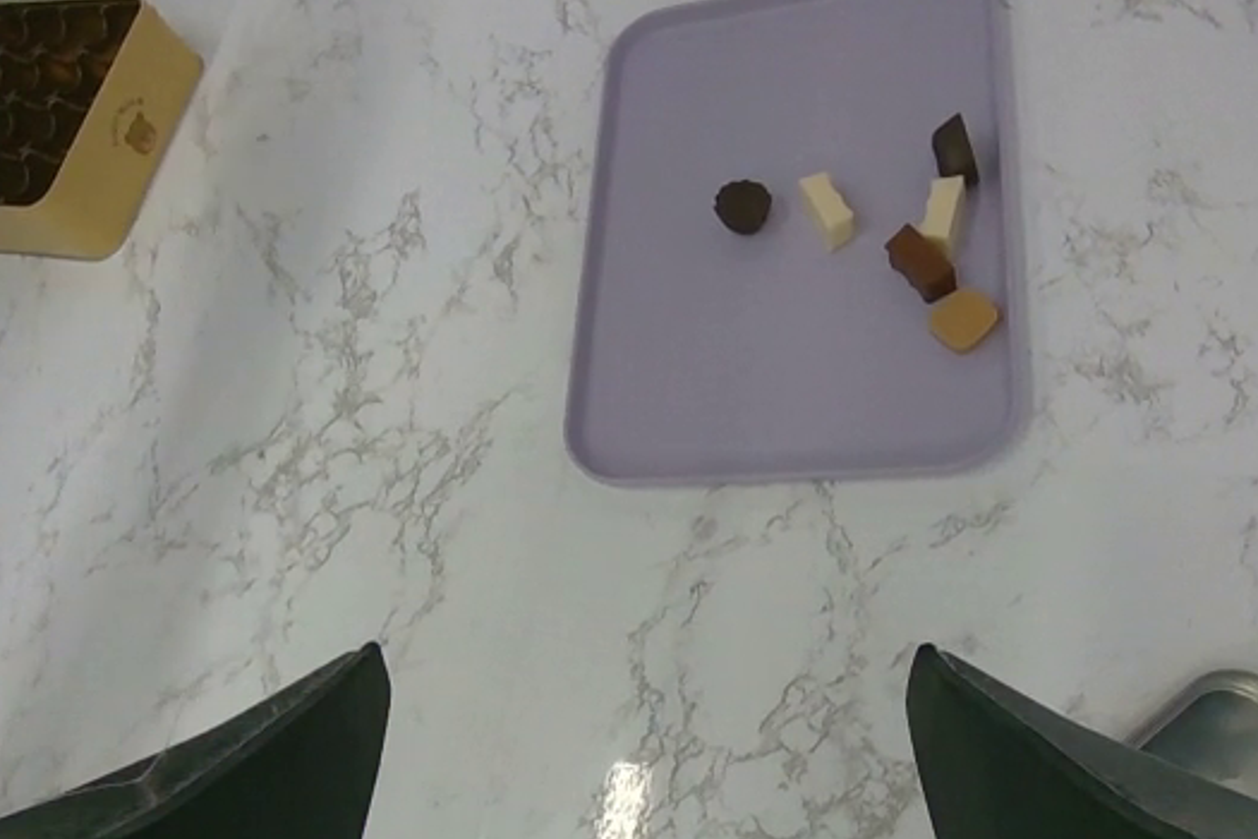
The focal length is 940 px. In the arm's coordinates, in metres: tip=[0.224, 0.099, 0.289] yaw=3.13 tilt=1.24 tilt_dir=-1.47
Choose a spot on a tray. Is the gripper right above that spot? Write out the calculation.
Tray: pixel (736, 360)
Going straight down, the gripper lands at: (847, 810)
Gap right in the picture: about -0.039 m
Gap up in the picture: about 0.223 m
Picture right, in the arm's axes = (cos(yaw), sin(yaw)) = (cos(3.13), sin(3.13)) = (-1.000, 0.012)
Picture up, in the arm's axes = (-sin(yaw), cos(yaw)) = (-0.012, -1.000)
Move = gap right * picture right + gap up * picture up = -0.039 * (-1.000, 0.012) + 0.223 * (-0.012, -1.000) = (0.036, -0.223) m
Target = tip + move = (0.224, 0.099) + (0.036, -0.223) = (0.260, -0.124) m
Distance to move = sqrt(0.036^2 + (-0.223)^2) = 0.226 m
Lined up (within 0.02 m)? 0.226 >= 0.02, so no
